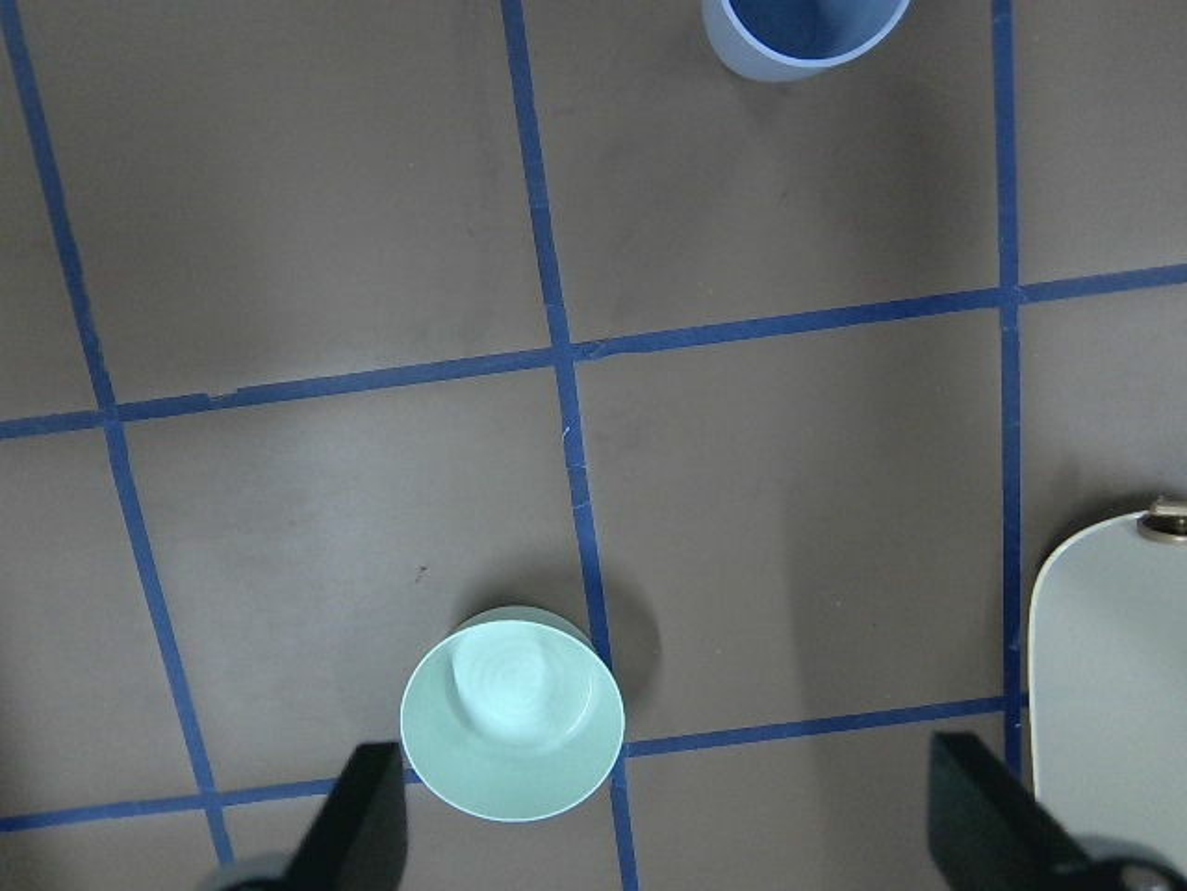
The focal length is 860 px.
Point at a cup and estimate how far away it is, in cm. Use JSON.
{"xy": [512, 719], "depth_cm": 50.5}
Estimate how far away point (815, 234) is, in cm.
44.3
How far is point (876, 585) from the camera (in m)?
0.489
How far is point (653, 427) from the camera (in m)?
0.466
